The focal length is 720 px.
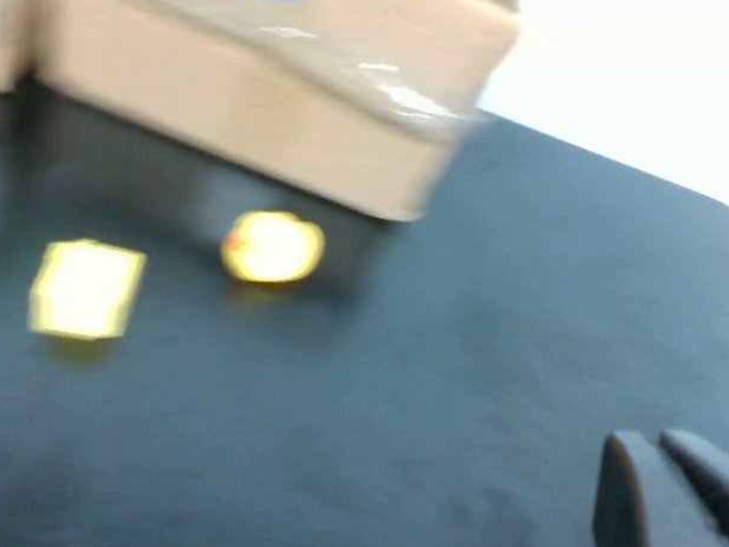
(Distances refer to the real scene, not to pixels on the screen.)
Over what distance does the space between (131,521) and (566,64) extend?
0.526m

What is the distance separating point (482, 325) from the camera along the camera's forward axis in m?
0.517

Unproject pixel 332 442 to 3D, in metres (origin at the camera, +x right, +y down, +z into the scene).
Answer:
(-0.019, 0.099, 0.419)

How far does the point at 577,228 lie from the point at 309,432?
1.053 ft

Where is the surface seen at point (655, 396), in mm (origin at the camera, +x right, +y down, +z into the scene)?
(215, 91, 534)

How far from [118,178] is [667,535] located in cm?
45.4

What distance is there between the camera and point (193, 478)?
380 mm

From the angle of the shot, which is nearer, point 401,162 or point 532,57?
point 401,162

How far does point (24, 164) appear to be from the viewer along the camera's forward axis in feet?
1.519

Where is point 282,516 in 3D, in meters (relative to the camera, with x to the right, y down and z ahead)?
(-0.044, 0.130, 0.385)

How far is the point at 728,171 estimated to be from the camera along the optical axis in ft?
2.358

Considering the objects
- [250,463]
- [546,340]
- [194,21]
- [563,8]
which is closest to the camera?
[250,463]

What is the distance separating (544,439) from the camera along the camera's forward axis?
475 mm

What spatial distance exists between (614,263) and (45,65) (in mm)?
463

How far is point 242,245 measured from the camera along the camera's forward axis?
18.14 inches

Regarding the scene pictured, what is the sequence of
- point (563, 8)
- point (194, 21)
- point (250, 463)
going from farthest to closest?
1. point (563, 8)
2. point (194, 21)
3. point (250, 463)

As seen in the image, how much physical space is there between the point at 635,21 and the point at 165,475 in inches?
20.39

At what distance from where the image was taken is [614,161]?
702 mm

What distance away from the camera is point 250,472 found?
15.45 inches

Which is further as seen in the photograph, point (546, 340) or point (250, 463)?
point (546, 340)

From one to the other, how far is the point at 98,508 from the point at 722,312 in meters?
0.516

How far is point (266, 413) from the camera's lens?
41.7 centimetres
